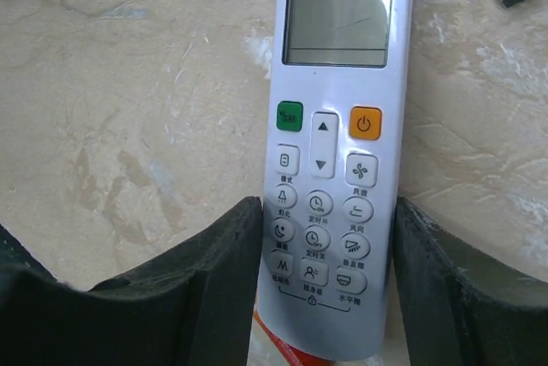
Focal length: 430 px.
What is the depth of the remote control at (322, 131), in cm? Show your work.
Physical span ≈ 4.3 cm
Opposite edges: (268, 127), (402, 137)
Span in the image = √((402 - 268)² + (137 - 127)²) = 134 px
Distance = focal length · physical span / span in the image = 430 · 4.3 / 134 = 13.8 cm
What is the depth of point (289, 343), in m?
0.14
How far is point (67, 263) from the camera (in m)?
0.19
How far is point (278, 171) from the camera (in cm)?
14.0
